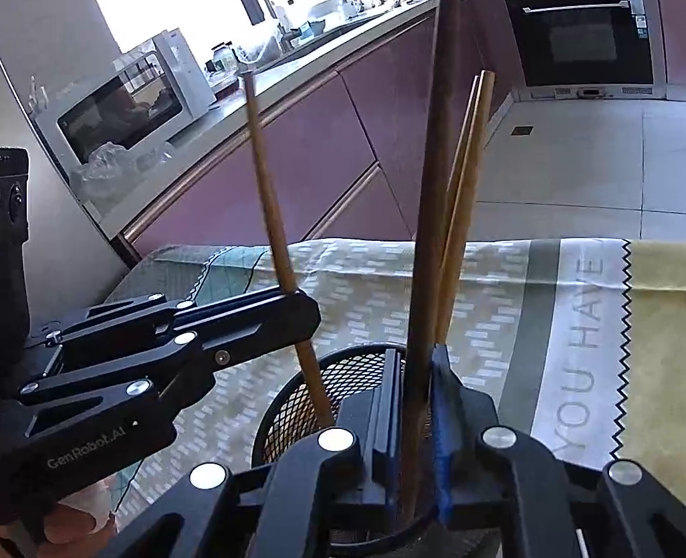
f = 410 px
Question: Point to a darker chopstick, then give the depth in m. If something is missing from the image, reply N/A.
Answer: [437, 172], 0.10 m

